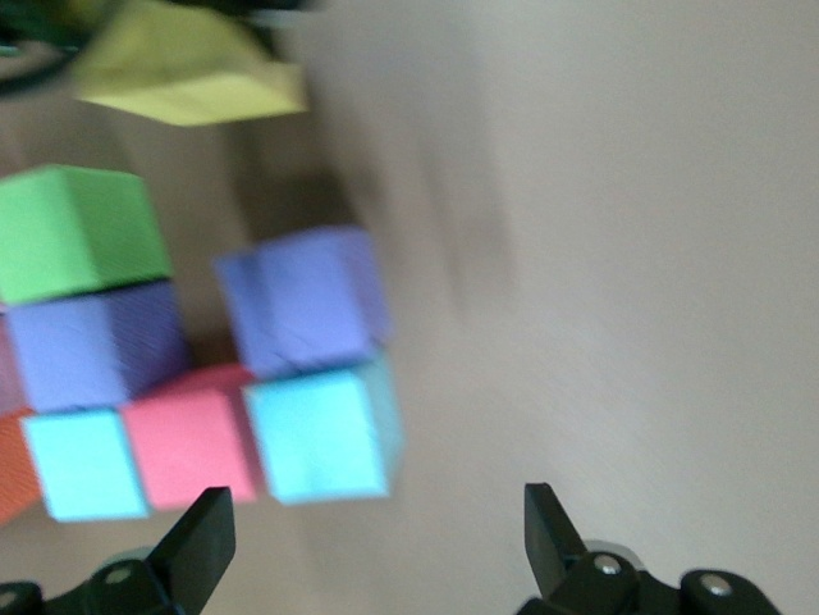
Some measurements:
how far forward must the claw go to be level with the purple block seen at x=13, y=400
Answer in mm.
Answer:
around 154 millimetres
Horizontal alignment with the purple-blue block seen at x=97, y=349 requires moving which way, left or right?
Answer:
left
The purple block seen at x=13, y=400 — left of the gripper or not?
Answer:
yes
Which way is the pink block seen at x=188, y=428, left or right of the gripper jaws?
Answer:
left
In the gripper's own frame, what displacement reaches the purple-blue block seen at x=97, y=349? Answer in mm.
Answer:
149 millimetres to the left; 29 millimetres up; 93 millimetres forward
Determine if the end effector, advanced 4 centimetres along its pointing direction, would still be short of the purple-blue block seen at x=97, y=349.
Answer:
yes
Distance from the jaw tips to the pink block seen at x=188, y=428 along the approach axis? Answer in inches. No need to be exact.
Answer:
around 3 inches
